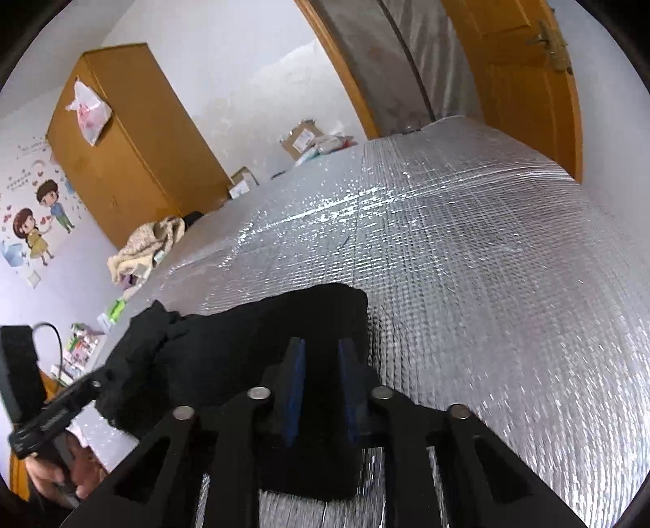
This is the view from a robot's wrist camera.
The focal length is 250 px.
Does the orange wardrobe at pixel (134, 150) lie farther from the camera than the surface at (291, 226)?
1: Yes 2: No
1
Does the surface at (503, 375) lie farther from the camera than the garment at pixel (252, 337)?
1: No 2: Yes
1
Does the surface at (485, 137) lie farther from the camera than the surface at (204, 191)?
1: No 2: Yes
1
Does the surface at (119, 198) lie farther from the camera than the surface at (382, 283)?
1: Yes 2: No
1
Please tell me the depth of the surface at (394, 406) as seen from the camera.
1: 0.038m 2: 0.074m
2
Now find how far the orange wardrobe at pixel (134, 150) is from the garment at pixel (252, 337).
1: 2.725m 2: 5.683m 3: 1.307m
3
